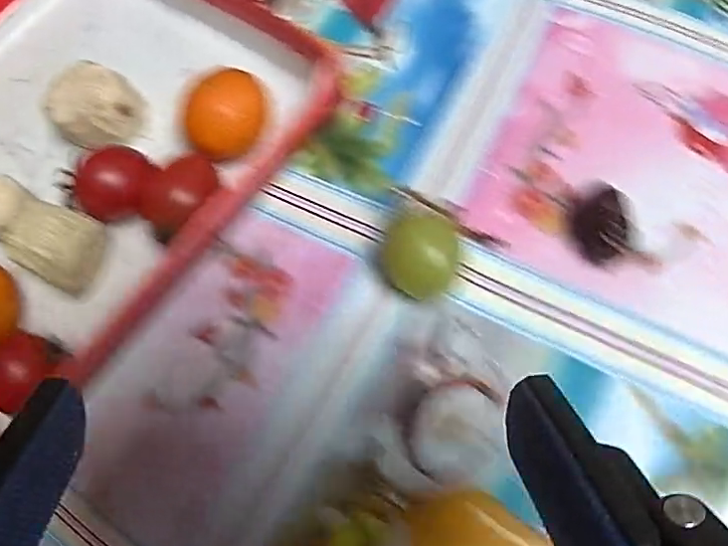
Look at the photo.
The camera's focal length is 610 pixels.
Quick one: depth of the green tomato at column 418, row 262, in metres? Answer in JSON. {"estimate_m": 0.182}
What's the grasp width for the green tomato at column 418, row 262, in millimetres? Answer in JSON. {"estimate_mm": 25}
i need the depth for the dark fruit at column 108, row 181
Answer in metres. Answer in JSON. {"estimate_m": 0.214}
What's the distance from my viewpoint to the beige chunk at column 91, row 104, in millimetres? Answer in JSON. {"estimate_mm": 229}
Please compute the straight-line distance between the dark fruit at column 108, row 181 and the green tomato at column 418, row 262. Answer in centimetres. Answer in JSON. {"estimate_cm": 11.2}
